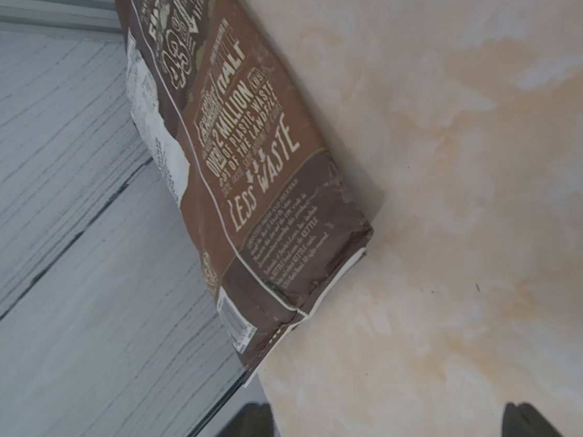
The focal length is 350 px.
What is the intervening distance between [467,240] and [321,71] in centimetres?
9.6

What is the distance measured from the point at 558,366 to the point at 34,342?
1.138 ft

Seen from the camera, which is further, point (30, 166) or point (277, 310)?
point (30, 166)

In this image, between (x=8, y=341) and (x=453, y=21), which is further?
(x=8, y=341)

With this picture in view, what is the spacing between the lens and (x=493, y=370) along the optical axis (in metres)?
0.116

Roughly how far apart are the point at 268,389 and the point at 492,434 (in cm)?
19.7

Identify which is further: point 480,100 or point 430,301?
point 430,301

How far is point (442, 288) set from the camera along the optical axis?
0.416ft

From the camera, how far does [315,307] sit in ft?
0.641

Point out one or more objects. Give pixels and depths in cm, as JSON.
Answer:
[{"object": "brown bag", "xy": [238, 138], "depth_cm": 20.5}]

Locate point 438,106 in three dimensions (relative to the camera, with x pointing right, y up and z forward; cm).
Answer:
(5.0, 3.6, 11.0)

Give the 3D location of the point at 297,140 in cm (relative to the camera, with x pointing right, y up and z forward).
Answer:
(0.5, 3.4, 16.7)

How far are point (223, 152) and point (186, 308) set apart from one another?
19.0 cm

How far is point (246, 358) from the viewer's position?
0.250 metres

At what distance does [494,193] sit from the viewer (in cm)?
10.0

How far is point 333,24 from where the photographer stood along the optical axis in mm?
144

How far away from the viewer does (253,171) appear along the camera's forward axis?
0.198 meters

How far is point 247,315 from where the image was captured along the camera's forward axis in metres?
0.223
